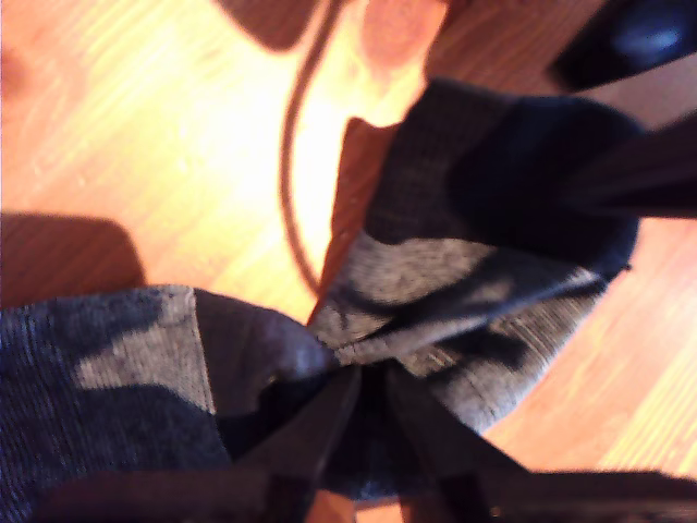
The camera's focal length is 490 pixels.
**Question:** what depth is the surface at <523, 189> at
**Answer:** 12.1 cm

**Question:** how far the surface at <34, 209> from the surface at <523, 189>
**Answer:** 11.0 cm

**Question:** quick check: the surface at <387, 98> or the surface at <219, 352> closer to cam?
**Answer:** The surface at <219, 352>

